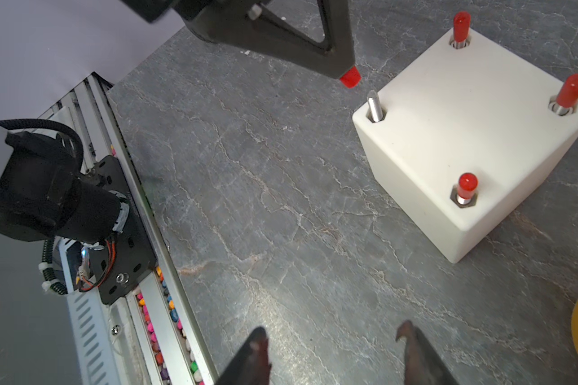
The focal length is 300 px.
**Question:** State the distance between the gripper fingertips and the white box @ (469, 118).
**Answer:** 157 mm.

